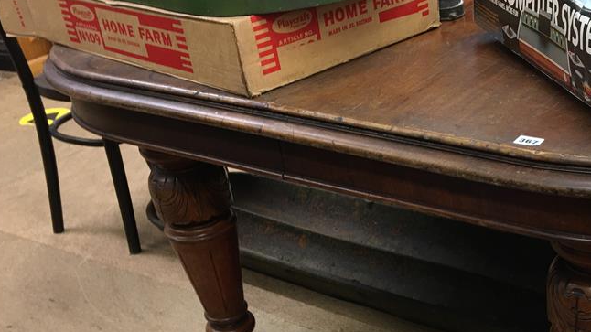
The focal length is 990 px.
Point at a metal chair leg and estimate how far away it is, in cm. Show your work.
Position in the image: (47, 160)
Endpoints: (24, 83), (59, 233)
Size in pixels = √((59 - 24)² + (233 - 83)²) = 154 px
Actual size ≈ 43.1 cm
Depth = focal length × actual size / size in pixels = 990 × 43.1 / 154 = 277.1 cm
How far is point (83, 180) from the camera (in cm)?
324.3
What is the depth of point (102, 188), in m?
3.173
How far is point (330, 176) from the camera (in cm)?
157.4
